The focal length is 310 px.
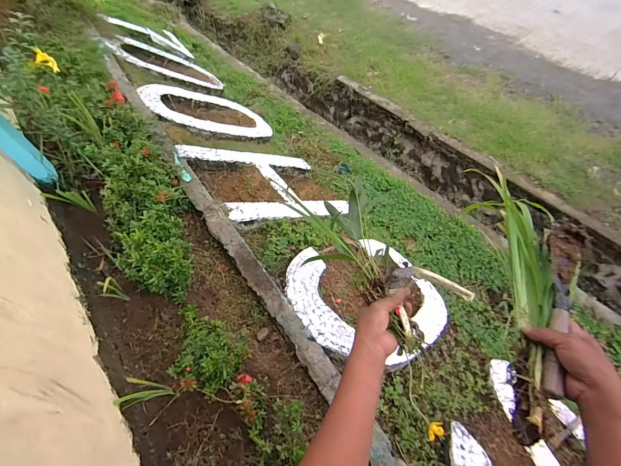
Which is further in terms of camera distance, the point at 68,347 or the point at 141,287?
the point at 141,287

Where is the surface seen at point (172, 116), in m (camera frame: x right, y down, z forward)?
(-1.105, -0.936, 2.450)

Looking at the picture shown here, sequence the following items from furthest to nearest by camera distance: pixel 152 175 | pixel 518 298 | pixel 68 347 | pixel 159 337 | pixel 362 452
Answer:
pixel 152 175 → pixel 159 337 → pixel 68 347 → pixel 518 298 → pixel 362 452

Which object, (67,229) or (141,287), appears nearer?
(141,287)

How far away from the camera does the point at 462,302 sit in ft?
8.088

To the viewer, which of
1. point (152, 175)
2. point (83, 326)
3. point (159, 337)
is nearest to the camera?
point (83, 326)

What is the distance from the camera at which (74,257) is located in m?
1.565

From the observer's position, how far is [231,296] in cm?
148.5

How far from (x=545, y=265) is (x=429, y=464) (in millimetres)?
1143

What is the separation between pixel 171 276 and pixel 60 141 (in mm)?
1117

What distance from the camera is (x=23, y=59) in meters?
1.285

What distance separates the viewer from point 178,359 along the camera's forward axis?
3.837ft

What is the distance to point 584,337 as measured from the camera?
0.386 m

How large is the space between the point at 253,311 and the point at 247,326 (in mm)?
68

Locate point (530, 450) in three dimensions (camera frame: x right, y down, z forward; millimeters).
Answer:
(1037, 1030, 1444)

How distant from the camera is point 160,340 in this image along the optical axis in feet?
4.489

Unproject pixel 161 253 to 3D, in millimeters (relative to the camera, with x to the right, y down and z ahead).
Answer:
(-655, 89, 1340)

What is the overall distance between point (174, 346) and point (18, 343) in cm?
62.6

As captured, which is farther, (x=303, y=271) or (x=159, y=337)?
(x=303, y=271)

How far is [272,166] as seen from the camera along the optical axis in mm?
2655

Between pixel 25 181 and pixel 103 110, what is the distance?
0.601 metres

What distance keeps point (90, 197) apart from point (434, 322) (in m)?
2.161

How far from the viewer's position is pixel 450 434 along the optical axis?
1.289 m
